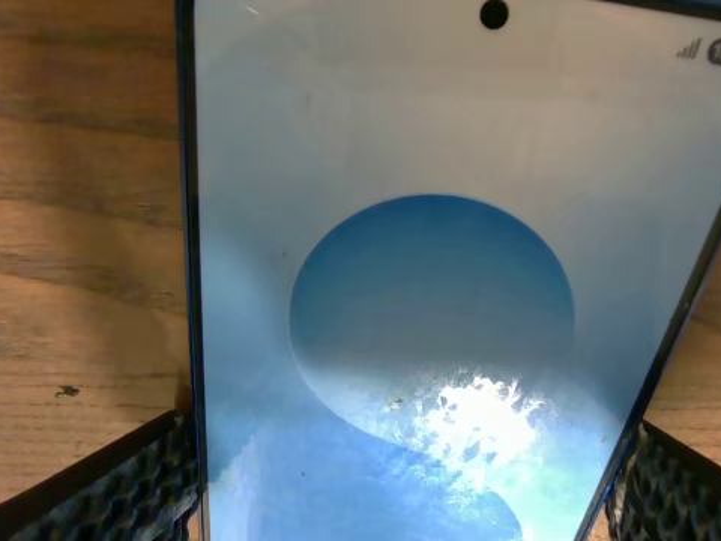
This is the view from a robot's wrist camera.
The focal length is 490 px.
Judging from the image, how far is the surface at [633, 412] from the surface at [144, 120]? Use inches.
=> I get 4 inches.
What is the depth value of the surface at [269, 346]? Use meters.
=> That's 0.08 meters.
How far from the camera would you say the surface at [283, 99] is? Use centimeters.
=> The depth is 7 centimeters.
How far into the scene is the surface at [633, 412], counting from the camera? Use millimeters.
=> Roughly 82 millimeters from the viewpoint.
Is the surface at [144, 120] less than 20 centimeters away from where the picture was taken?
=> yes
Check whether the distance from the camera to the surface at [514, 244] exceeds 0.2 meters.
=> no
